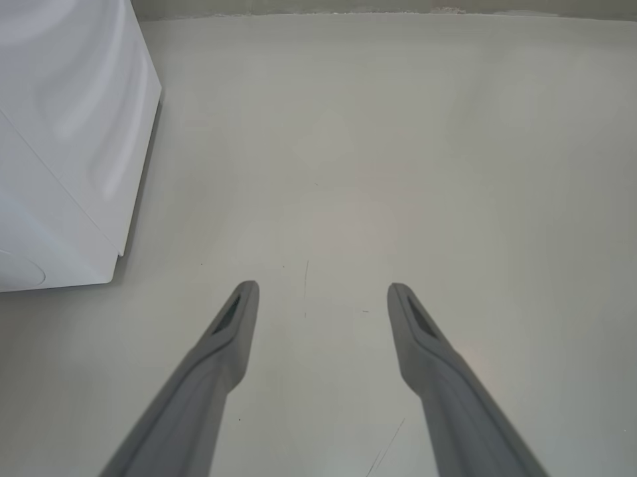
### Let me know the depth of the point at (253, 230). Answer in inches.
16.5in.

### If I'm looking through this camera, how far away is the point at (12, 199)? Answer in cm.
23.5cm.

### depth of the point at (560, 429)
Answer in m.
0.301m.

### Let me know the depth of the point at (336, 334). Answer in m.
0.350m.

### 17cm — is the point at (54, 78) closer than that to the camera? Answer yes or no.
No.

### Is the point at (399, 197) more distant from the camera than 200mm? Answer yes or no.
Yes.

